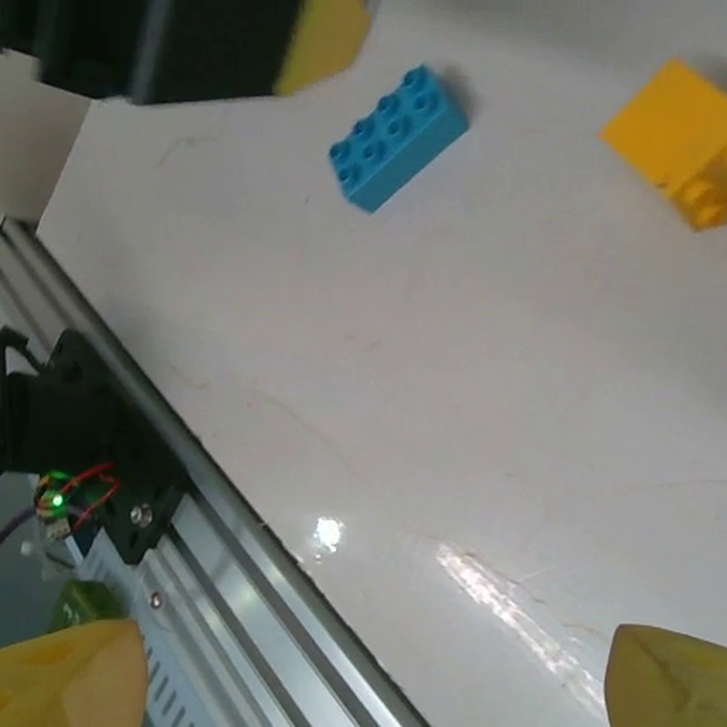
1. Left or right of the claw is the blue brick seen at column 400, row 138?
right
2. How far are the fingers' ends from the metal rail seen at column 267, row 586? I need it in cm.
about 26.0 centimeters
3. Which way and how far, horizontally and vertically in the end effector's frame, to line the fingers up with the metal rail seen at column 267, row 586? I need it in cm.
5.4 centimeters left and 16.0 centimeters down
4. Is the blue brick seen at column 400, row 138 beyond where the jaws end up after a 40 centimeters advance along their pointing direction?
no
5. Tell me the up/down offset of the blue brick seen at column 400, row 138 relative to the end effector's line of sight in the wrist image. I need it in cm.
4.6 centimeters up
